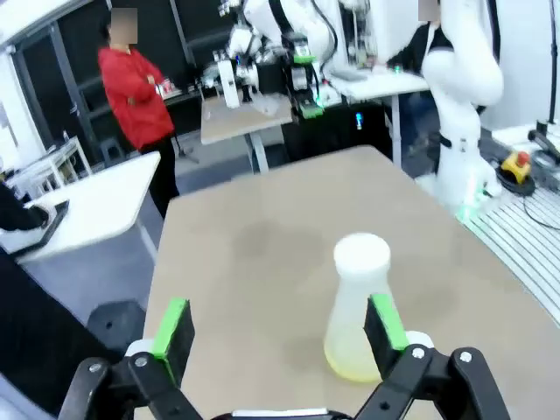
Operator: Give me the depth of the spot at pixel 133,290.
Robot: 1.973 meters.
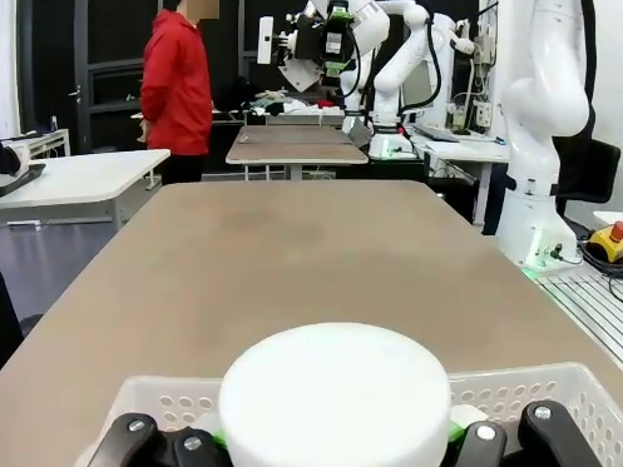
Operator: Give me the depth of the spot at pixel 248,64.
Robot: 4.499 meters.
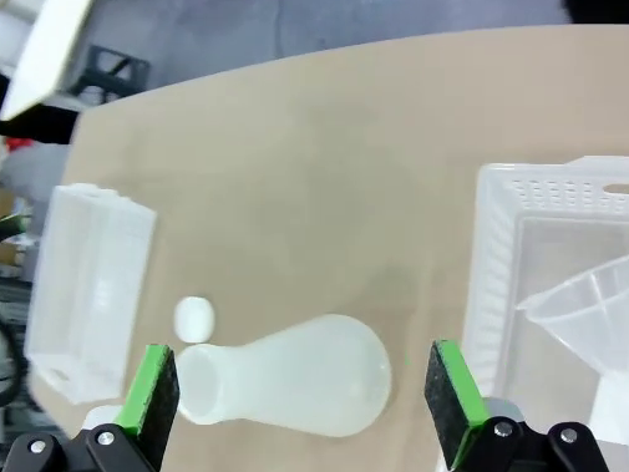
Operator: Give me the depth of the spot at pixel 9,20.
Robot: 2.599 meters.
